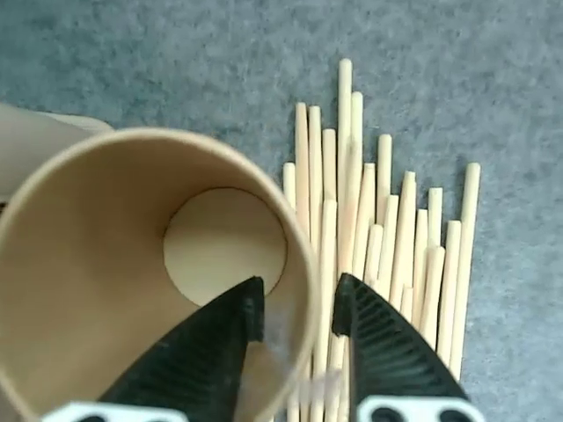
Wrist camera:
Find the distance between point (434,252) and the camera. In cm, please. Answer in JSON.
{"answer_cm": 17.8}
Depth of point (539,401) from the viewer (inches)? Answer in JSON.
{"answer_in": 7.6}
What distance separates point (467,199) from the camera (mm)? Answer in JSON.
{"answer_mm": 179}
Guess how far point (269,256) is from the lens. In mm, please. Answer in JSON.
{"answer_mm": 177}
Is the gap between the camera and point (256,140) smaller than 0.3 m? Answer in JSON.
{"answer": true}
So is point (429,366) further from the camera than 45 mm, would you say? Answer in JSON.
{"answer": true}
